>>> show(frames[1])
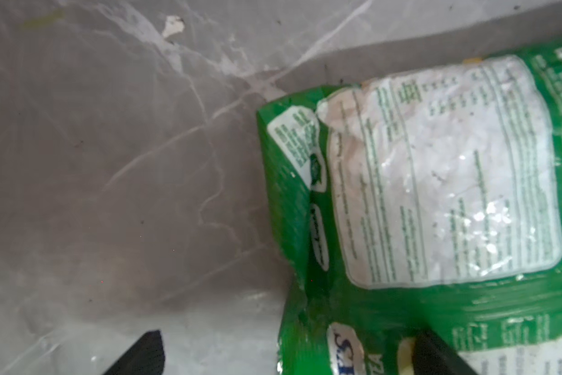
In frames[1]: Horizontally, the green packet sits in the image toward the right.
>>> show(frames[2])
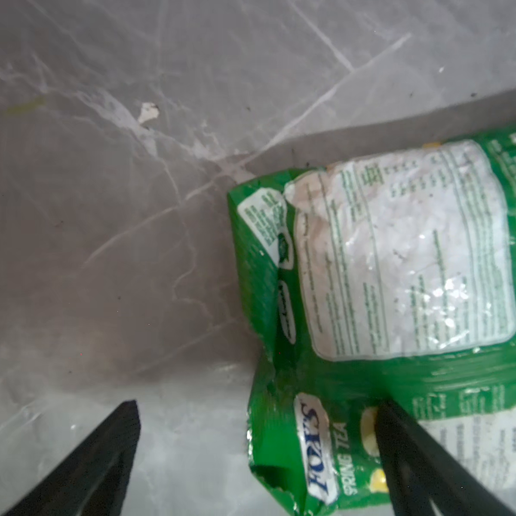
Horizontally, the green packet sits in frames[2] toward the right.
